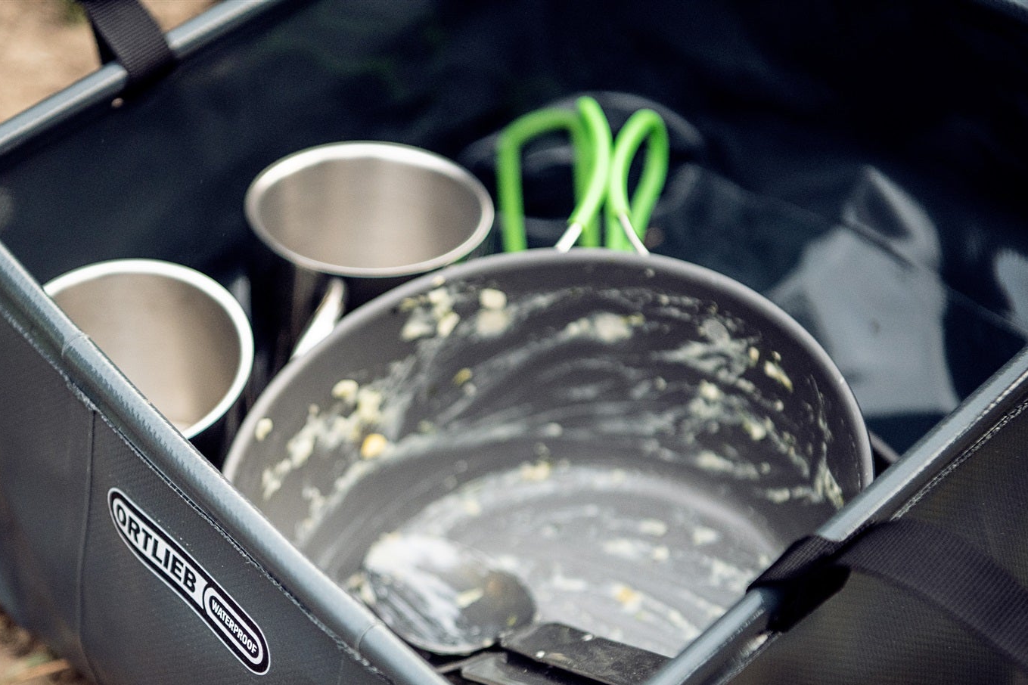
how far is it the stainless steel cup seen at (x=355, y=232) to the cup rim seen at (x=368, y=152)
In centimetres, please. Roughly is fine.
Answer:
I get 3 centimetres.
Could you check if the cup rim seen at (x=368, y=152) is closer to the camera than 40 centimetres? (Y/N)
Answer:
N
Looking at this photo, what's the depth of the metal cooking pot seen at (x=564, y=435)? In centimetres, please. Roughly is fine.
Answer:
Looks like 71 centimetres.
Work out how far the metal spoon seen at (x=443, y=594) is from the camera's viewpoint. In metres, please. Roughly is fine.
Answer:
Depth: 0.66 metres.
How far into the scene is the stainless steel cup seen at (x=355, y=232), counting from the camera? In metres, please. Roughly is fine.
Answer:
Looks like 0.72 metres.
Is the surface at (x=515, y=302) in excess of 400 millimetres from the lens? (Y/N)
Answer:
Y
